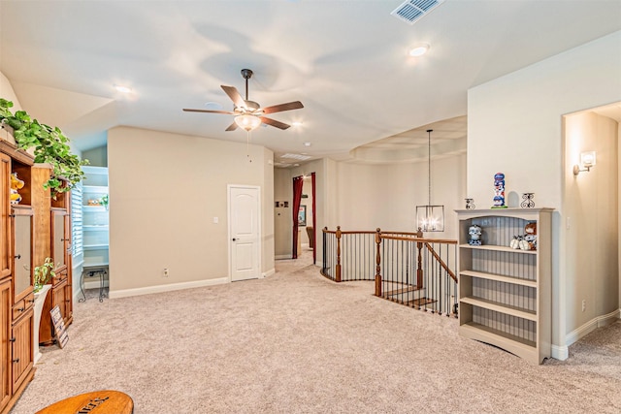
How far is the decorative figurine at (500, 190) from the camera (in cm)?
322.5
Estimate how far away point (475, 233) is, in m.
3.449
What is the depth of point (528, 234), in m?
3.002
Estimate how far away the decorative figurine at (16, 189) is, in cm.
256.6
